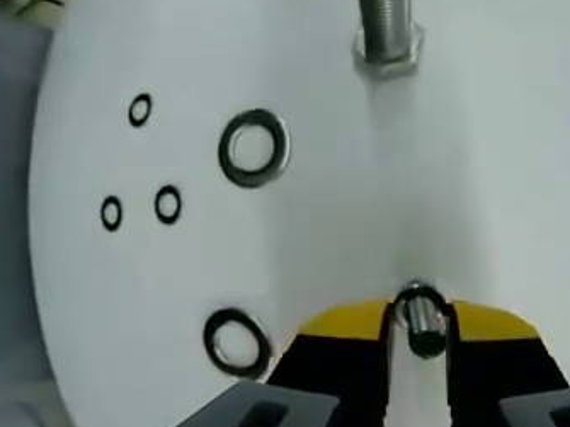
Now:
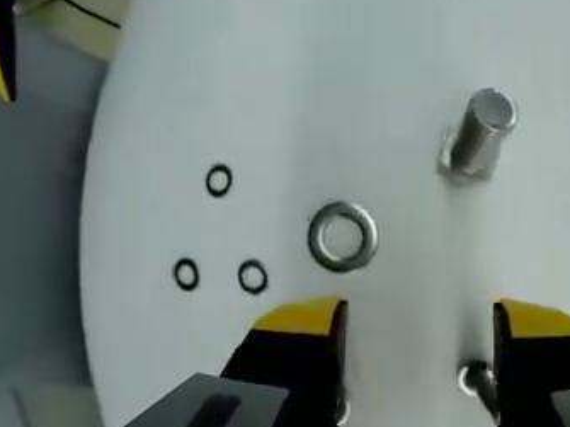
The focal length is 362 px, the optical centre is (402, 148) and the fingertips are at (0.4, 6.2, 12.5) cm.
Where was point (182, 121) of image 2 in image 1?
[112, 62]
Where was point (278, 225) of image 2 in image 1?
[192, 145]
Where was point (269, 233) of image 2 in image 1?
[184, 156]
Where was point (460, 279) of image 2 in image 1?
[388, 191]
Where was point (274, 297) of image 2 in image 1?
[188, 223]
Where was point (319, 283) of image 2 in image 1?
[230, 201]
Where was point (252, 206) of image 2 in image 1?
[169, 130]
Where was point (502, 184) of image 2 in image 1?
[432, 76]
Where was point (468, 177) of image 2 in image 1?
[390, 66]
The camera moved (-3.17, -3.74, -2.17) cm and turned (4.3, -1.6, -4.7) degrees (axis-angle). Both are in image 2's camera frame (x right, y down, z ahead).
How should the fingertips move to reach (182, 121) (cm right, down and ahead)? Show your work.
Same point in image 1: (112, 62)
Lens distortion: too large to triangulate
Estimated depth: about 19.5 cm
Right of the camera: about -13.7 cm
Down from the camera: about -1.6 cm
From the fingertips = (right, down, depth) - fingertips = (-13.7, -1.6, 19.5) - (0.4, 6.2, 12.5) = (-14.1, -7.8, 7.0) cm
Between the fingers? no
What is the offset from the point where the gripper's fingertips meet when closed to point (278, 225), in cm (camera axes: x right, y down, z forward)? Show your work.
Same point in image 1: (192, 145)
Lens distortion: too large to triangulate
Estimated depth: about 17.6 cm
Right of the camera: about -6.4 cm
Down from the camera: about 4.0 cm
From the fingertips = (right, down, depth) - fingertips = (-6.4, 4.0, 17.6) - (0.4, 6.2, 12.5) = (-6.8, -2.2, 5.1) cm
Between the fingers? no
